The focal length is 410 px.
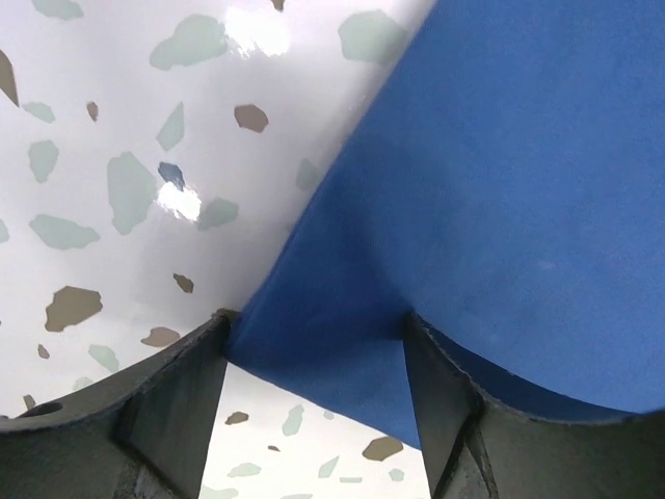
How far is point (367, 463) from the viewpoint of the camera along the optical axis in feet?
0.605

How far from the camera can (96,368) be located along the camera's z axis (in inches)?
6.06

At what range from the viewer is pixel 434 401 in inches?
4.10

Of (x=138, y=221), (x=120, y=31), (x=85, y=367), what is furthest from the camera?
(x=85, y=367)

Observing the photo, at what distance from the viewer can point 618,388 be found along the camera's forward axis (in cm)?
16.8

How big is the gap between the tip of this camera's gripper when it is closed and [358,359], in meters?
0.023

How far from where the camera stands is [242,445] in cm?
17.5

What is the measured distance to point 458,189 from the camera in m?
0.132

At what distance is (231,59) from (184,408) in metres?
0.096

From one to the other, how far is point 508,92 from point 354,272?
74 mm

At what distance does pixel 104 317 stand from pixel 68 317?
1.3cm

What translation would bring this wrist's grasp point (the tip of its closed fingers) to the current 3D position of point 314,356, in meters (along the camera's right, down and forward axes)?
(-0.001, 0.014, 0.003)

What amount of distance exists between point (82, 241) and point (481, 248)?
0.136 metres

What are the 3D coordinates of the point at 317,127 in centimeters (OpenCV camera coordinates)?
(-0.7, -3.9, 12.5)

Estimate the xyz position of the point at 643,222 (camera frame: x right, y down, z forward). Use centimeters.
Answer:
(10.8, -1.1, 14.2)

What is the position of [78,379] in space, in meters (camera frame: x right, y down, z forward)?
(-0.101, 0.049, 0.155)

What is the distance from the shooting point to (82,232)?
13.3cm

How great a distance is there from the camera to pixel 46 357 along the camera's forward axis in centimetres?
15.0

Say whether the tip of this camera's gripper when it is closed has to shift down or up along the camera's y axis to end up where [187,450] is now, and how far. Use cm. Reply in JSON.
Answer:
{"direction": "down", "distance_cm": 2.6}

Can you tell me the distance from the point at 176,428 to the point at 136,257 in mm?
66

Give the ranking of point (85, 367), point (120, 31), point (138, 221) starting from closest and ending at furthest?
point (120, 31)
point (138, 221)
point (85, 367)

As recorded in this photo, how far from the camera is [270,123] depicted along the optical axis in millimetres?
124

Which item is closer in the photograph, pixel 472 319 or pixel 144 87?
pixel 144 87

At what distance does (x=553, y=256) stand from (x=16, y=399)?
21.1cm

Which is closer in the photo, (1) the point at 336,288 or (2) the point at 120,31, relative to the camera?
(2) the point at 120,31

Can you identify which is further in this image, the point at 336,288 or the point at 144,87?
the point at 336,288

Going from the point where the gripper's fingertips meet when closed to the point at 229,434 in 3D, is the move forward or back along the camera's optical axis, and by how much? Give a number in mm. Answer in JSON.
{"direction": "forward", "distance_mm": 23}
